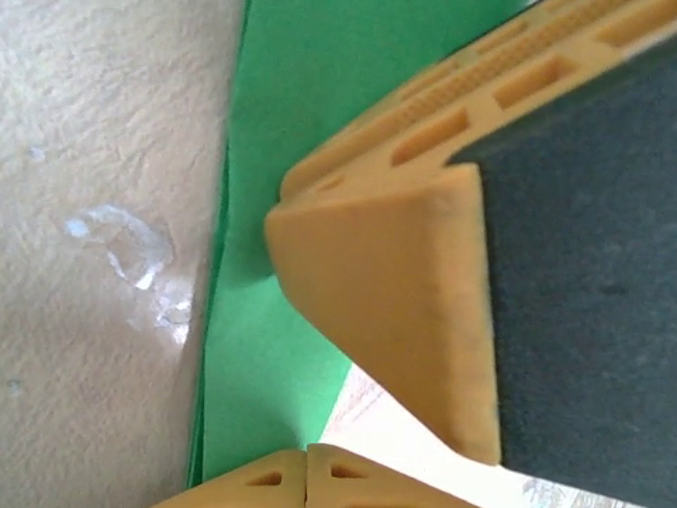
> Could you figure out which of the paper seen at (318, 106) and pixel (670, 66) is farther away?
Looks like the paper seen at (318, 106).
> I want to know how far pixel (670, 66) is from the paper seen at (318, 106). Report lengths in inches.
About 2.2 inches.
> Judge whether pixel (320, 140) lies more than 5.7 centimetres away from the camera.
yes
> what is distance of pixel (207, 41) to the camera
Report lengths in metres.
Pixel (207, 41) sits about 0.075 metres away.
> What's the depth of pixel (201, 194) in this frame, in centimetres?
Its depth is about 7.8 centimetres.
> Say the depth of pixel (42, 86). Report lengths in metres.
Pixel (42, 86) sits about 0.061 metres away.
